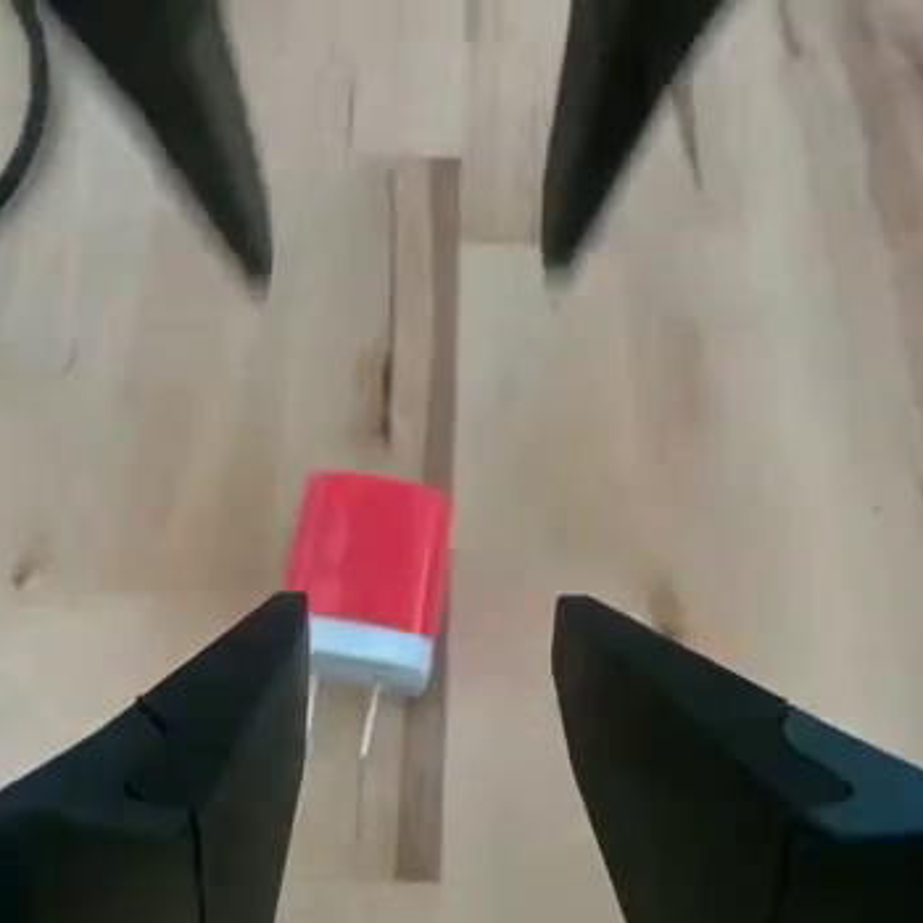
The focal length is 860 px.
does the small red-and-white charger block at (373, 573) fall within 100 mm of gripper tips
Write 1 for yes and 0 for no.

1

